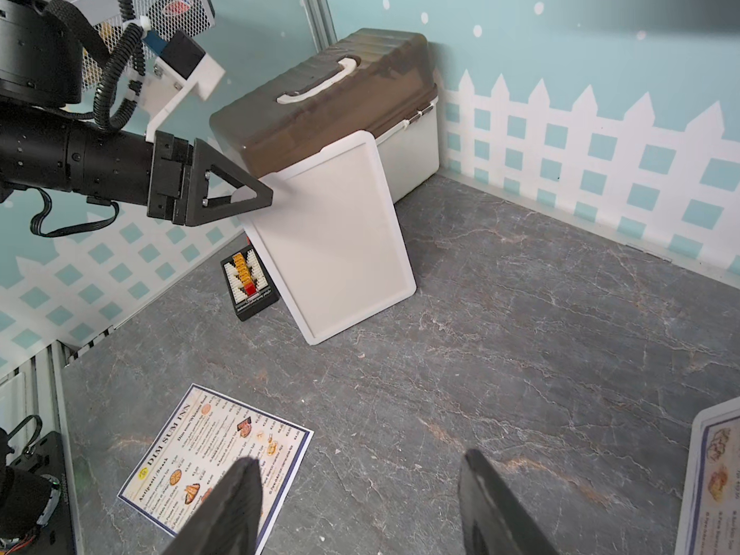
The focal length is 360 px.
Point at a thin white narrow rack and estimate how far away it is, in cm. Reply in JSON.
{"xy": [338, 238], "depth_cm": 42.5}
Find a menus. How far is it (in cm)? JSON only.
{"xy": [217, 458], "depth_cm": 43.0}
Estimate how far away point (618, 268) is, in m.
0.44
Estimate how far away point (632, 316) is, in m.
0.40
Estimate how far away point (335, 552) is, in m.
0.34
